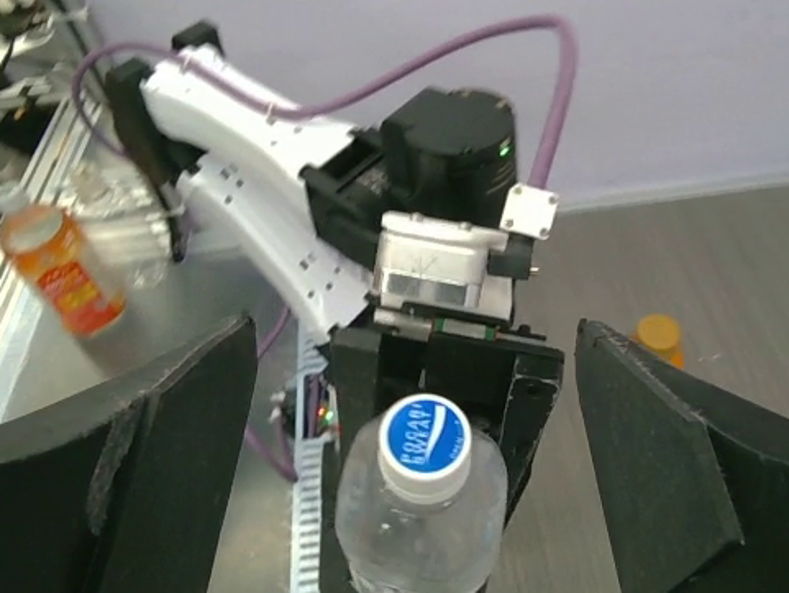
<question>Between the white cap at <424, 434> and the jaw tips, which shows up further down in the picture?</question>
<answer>The white cap at <424, 434></answer>
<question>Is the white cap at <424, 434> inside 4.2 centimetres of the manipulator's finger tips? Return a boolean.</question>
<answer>False</answer>
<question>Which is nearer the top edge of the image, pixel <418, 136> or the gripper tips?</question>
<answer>Pixel <418, 136></answer>
